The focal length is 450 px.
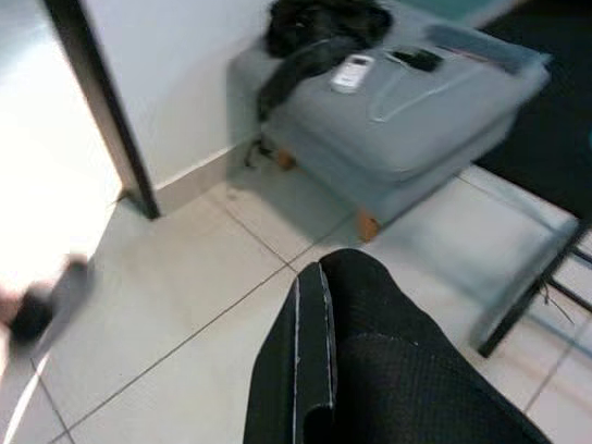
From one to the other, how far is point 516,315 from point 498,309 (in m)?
0.114

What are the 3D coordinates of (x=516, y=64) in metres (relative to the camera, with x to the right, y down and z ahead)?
(0.463, -0.331, 0.921)

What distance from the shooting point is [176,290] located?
1.000 meters

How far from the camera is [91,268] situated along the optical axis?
1.045 metres

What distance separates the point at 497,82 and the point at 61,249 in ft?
3.489

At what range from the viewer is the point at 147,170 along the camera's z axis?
1058mm

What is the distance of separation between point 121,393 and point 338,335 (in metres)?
0.902

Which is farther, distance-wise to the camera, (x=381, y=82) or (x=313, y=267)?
(x=381, y=82)

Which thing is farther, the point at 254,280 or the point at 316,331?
the point at 254,280

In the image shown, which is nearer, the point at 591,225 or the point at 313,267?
the point at 313,267

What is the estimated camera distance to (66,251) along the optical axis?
107.8 cm

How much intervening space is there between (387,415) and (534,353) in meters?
0.957

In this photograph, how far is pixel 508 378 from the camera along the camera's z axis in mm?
844

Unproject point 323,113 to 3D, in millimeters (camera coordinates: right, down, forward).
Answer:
(53, -210, 857)

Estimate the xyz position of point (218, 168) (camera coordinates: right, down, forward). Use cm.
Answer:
(-21.1, -14.6, 120.3)

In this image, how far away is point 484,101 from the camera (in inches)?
34.12

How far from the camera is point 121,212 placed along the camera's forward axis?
3.812 ft

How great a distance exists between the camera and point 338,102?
0.853 meters

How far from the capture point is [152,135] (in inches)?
39.55

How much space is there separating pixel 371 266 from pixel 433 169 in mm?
844

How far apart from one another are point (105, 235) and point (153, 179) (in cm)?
19.2
